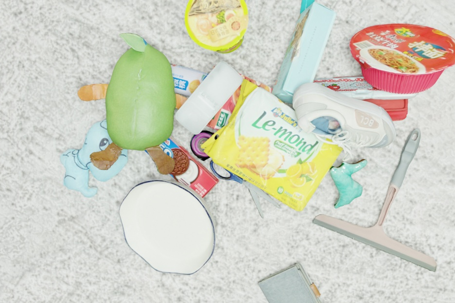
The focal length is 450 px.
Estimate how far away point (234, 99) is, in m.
0.83
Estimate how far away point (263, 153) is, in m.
0.81
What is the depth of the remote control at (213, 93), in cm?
79.8
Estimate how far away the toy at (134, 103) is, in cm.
81.4
